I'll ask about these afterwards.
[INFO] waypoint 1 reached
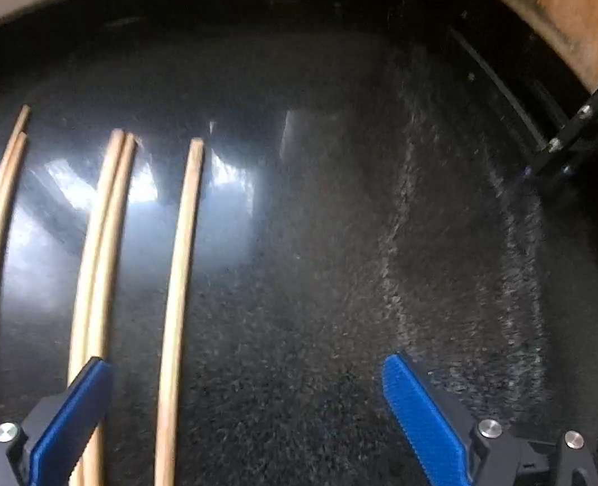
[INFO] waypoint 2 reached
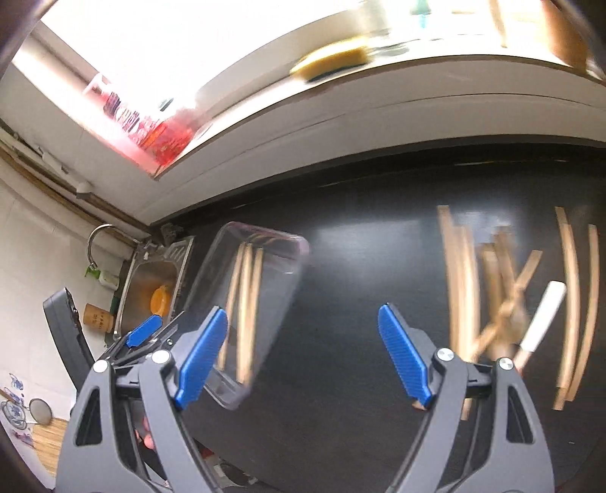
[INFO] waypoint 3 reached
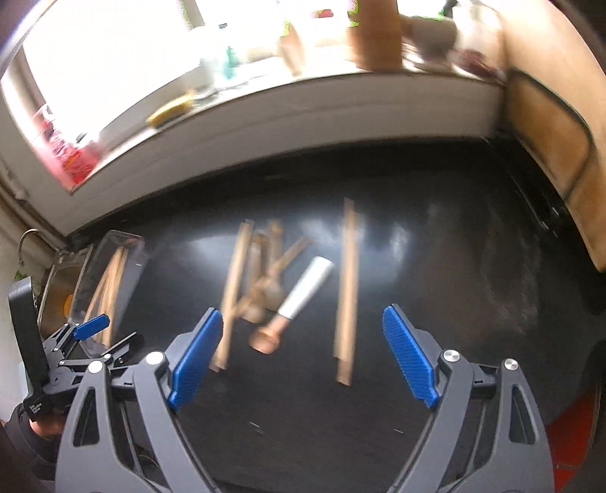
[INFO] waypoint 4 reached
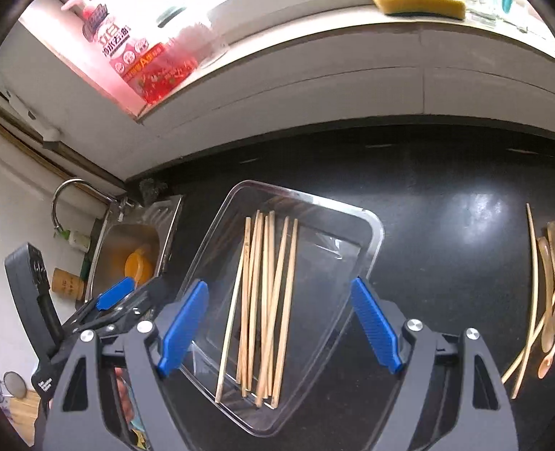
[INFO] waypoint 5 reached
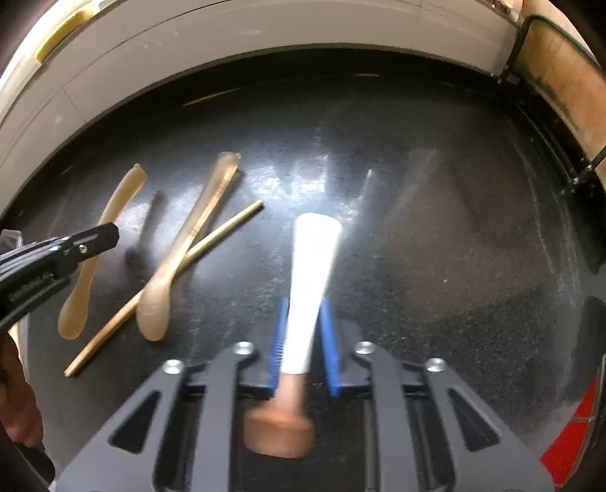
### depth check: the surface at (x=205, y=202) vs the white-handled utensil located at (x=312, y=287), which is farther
It would be the surface at (x=205, y=202).

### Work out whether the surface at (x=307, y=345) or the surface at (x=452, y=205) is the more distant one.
The more distant is the surface at (x=452, y=205).

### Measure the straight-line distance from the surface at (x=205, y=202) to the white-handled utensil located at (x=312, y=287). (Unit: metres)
Somewhere around 0.094 meters.

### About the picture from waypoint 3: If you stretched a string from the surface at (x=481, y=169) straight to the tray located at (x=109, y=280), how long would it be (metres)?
The distance is about 0.838 meters.

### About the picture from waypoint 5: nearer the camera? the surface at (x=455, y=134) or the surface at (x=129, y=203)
The surface at (x=129, y=203) is nearer.

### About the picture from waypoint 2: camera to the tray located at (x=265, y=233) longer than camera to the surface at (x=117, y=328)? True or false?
false

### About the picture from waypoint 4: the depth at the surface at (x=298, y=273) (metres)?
It's 0.264 meters away.

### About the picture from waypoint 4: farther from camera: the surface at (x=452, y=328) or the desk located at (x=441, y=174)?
That's the desk located at (x=441, y=174).

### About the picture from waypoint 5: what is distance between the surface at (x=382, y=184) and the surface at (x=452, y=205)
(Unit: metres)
0.062 meters

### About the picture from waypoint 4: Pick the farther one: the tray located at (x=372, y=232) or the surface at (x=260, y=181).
the surface at (x=260, y=181)

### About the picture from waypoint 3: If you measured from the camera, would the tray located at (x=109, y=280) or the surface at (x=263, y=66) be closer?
Going with the surface at (x=263, y=66).

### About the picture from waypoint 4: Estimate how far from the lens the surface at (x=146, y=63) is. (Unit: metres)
The camera is 0.221 meters from the surface at (x=146, y=63).

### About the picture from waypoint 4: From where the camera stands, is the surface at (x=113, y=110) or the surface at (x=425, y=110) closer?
The surface at (x=425, y=110) is nearer.

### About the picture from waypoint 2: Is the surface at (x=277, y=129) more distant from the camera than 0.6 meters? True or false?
false

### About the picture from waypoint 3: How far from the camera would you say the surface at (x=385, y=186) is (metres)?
That's 0.370 meters.

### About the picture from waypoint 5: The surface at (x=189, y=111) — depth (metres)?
The depth is 0.206 meters.

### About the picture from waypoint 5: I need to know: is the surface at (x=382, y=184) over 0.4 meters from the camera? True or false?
false

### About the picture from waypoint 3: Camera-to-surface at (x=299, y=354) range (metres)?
The camera is 0.261 meters from the surface at (x=299, y=354).

